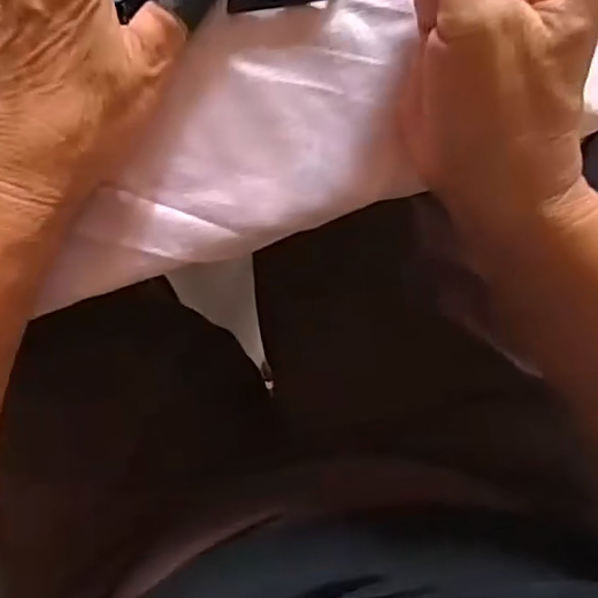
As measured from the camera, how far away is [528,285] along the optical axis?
28.6cm

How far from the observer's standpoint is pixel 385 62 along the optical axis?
0.291 meters

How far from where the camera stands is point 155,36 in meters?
0.275

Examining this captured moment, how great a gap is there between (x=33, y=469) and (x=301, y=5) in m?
0.315

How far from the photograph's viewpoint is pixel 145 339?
0.470 m

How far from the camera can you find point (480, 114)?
0.234m

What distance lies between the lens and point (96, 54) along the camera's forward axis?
0.259 meters

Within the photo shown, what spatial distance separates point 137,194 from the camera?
0.305 metres

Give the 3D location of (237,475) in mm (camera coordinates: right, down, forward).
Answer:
(-43, 116, 466)

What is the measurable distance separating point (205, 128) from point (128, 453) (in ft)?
0.798

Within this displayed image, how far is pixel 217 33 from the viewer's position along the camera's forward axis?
11.54 inches

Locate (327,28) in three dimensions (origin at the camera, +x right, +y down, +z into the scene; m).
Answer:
(0.011, -0.116, 0.293)

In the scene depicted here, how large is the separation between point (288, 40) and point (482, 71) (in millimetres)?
102

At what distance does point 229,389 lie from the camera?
1.571 ft

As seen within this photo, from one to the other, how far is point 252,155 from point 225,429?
0.232 meters

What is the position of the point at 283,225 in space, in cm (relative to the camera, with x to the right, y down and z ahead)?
(-0.8, -3.2, 30.0)

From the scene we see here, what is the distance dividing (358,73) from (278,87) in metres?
0.034

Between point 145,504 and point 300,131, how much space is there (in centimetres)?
27.2
